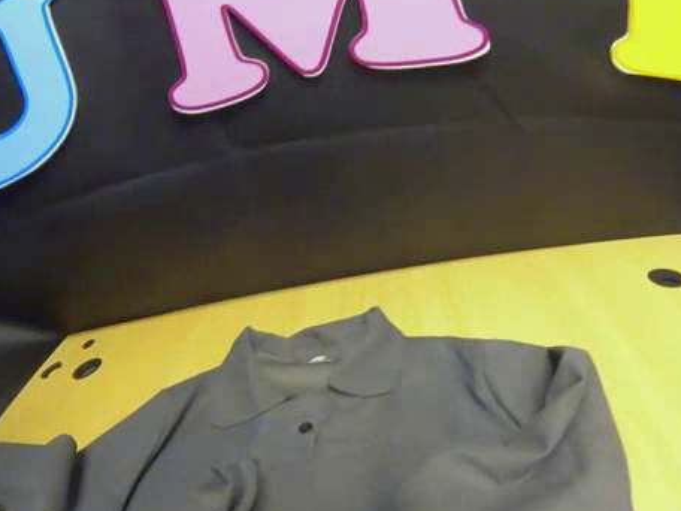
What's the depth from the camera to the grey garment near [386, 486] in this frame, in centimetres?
Its depth is about 32.2 cm.
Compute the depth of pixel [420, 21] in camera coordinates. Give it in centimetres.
About 47.1 cm.
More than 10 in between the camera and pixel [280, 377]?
yes
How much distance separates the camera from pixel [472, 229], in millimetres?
It's about 648 mm away.
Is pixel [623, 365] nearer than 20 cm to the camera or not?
no
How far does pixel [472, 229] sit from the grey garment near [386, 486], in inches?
approx 17.0 in
